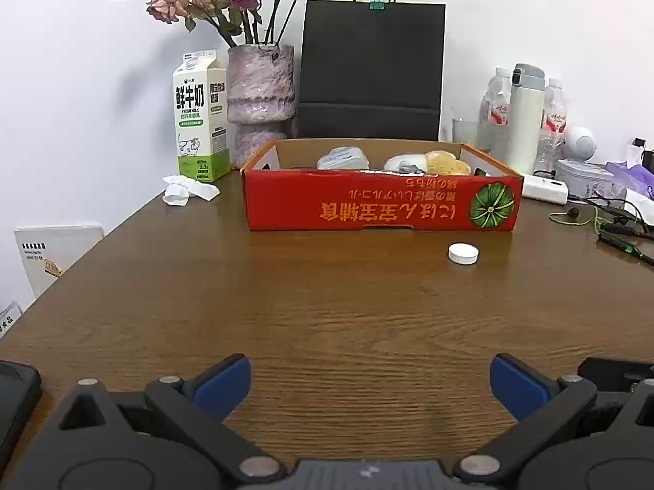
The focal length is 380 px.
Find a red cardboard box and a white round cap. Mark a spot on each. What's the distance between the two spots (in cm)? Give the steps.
Red cardboard box: at (380, 206), depth ≈ 41.6 cm
White round cap: at (462, 253), depth ≈ 36.6 cm
Difference in the image plane ≈ 9.6 cm
Depth difference = 41.6 − 36.6 = 5.0 cm
Total distance = √(difference in the image plane² + depth difference²) = √(9.6² + 5.0²) = 10.8 cm
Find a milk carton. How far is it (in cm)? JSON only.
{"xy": [200, 121], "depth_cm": 55.1}
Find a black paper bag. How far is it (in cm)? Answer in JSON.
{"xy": [373, 70], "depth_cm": 59.7}
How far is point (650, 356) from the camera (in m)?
0.239
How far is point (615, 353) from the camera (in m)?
0.246
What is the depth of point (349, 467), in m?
0.059
